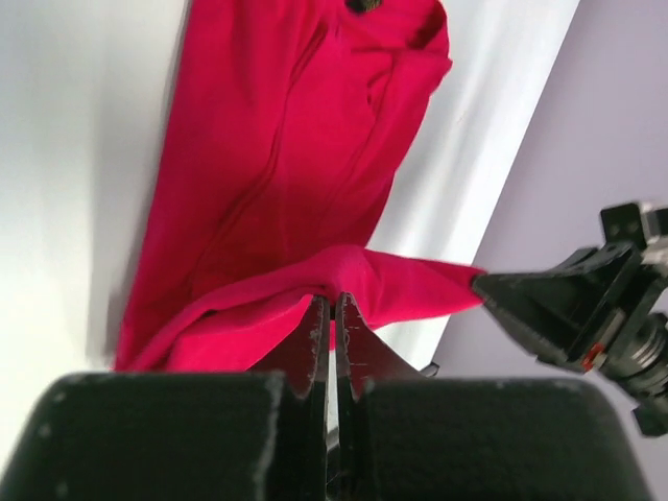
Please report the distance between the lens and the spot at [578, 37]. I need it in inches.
23.2 in
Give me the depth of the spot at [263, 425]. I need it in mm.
33 mm
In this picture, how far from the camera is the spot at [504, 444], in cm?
3.1 cm
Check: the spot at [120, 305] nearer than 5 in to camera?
No
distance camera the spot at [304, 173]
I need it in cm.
26.3 cm
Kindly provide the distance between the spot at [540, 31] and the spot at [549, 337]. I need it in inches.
15.9 in
